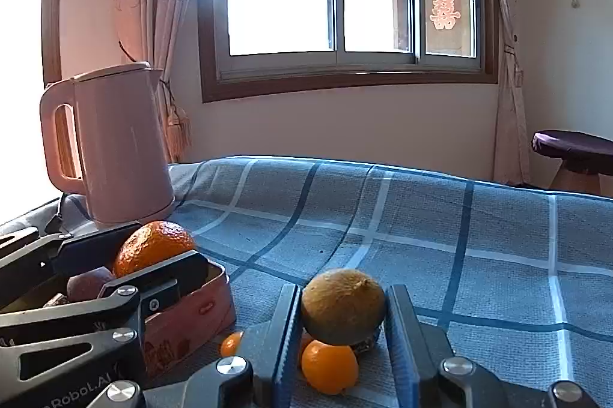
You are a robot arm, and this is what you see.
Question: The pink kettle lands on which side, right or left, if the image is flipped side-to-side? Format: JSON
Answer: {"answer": "right"}

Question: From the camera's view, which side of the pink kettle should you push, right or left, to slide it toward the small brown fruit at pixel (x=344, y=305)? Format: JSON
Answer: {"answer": "left"}

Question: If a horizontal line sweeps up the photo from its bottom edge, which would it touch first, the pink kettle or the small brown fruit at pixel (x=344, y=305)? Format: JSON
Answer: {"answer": "the small brown fruit"}

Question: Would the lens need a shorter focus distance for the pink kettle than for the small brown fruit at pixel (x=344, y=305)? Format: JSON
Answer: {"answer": "no"}

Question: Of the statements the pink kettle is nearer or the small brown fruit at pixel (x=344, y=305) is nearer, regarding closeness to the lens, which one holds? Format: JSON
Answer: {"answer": "the small brown fruit is nearer"}

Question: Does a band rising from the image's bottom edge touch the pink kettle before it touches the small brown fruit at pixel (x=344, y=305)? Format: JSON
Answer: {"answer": "no"}

